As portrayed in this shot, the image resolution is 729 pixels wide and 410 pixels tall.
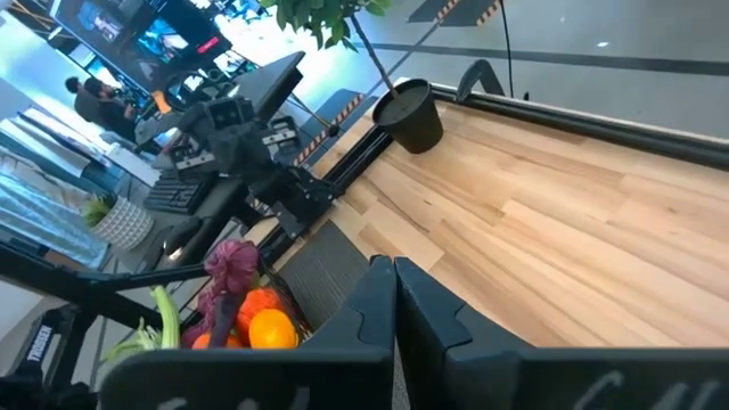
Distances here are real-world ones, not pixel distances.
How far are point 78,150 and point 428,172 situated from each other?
5176 mm

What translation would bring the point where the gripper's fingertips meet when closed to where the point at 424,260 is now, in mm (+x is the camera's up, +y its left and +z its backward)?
(-59, -84, -446)

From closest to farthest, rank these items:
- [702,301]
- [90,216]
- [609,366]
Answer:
[609,366] → [702,301] → [90,216]

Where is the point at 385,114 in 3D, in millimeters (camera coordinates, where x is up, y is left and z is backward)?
(176, -45, -692)

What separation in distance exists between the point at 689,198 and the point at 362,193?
49.9 centimetres

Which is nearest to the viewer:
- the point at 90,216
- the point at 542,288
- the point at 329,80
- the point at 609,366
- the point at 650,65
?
the point at 609,366

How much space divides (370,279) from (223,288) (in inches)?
21.79

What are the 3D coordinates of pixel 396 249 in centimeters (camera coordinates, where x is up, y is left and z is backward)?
(-6.8, -5.7, -60.1)

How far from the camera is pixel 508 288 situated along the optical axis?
45.4 centimetres

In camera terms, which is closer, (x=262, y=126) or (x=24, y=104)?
(x=262, y=126)

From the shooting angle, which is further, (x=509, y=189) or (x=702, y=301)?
(x=509, y=189)

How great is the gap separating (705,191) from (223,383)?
0.53 meters

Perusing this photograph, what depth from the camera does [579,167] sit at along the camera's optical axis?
19.69 inches

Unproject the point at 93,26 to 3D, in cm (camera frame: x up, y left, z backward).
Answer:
(53.2, 78.3, -106.9)

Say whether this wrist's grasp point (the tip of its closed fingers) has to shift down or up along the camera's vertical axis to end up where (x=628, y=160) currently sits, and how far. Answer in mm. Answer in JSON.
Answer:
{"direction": "up", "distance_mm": 80}

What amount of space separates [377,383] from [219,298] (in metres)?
0.57

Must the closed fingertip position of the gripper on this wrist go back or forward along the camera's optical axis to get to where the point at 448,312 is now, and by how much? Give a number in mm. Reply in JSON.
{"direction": "back", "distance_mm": 39}

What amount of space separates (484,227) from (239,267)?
36.9 centimetres

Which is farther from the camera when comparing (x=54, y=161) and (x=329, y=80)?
(x=54, y=161)

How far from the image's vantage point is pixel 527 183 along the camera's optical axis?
531 millimetres

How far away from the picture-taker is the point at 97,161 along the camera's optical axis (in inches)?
174.00

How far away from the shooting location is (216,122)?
552mm

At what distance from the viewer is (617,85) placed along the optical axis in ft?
5.29

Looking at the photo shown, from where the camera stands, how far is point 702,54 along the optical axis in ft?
4.83

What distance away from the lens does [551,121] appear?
56.1 cm

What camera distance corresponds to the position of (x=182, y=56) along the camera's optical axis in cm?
102.0

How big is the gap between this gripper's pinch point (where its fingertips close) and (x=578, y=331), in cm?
36.6
